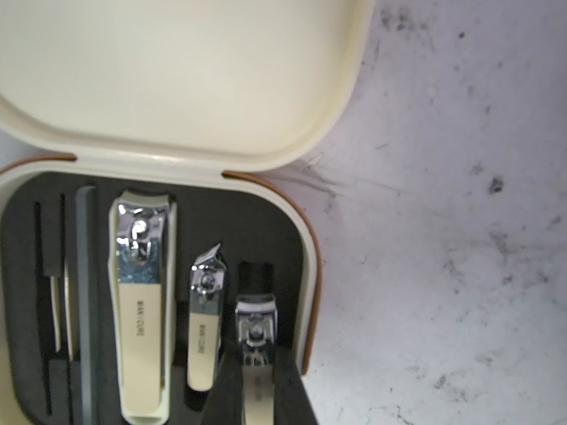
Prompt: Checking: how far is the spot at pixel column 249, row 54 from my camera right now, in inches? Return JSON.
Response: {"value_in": 2.7}

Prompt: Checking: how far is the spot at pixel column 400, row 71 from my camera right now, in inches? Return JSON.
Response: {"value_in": 3.9}

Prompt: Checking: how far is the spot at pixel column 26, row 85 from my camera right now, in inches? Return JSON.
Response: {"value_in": 2.6}

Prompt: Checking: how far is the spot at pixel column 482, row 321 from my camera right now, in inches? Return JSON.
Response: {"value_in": 5.0}

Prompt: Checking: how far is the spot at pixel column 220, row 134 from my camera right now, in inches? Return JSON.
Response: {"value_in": 3.0}

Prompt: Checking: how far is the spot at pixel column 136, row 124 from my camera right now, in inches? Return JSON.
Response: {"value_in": 2.9}

